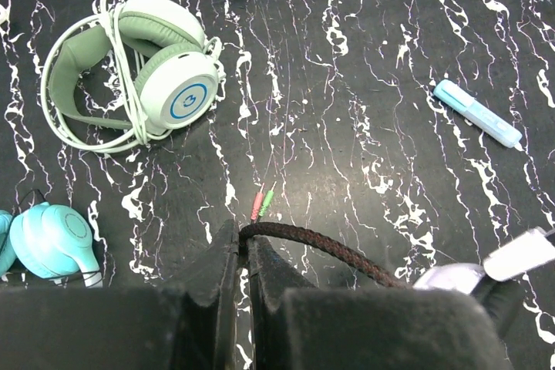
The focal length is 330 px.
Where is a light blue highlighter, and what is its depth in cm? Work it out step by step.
Location: (448, 92)
Endpoints: (438, 84), (518, 144)
Size in pixels = sqrt((518 - 438)**2 + (144 - 84)**2) = 100 px
True size ~ 12.1 cm
Distance from the camera = focal length * true size / size in pixels = 330 * 12.1 / 100 = 39.9 cm
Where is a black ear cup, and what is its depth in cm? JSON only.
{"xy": [498, 294], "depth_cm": 18.6}
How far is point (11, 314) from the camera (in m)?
0.03
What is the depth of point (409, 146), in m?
0.42
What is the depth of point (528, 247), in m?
0.18
